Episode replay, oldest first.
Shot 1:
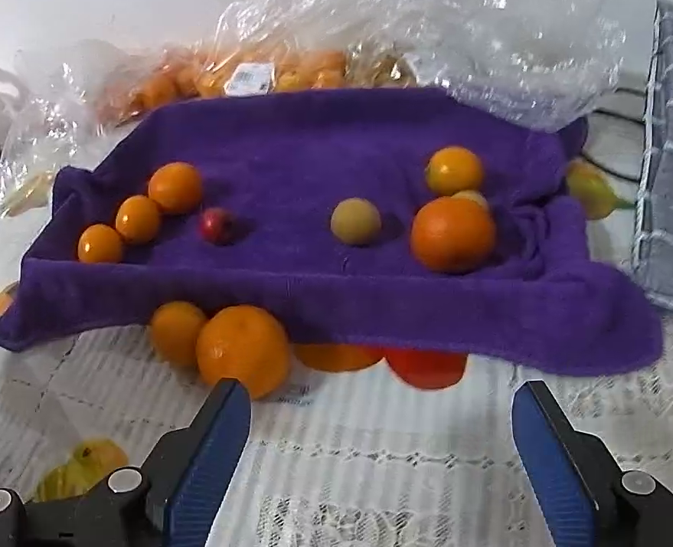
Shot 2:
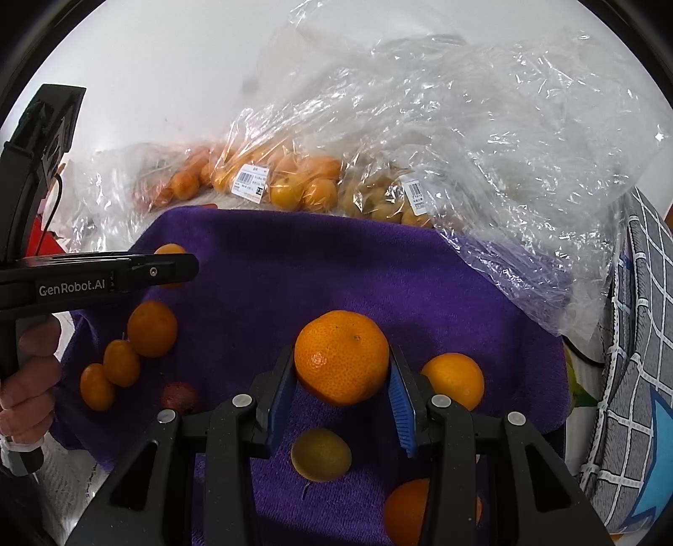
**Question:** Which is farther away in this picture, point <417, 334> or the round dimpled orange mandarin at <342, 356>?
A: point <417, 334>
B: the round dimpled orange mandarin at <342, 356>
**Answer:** A

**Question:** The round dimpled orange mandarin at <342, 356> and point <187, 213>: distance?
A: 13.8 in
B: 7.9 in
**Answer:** B

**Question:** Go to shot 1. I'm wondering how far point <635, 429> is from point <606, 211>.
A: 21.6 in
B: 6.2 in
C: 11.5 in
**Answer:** B

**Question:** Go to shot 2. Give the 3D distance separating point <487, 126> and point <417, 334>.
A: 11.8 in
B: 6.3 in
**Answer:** B

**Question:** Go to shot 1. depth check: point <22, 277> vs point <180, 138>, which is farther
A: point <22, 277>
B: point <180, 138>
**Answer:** B

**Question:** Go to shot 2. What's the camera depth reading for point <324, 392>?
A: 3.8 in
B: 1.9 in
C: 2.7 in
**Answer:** A

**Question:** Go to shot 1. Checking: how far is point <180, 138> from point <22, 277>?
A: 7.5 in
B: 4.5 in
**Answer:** A

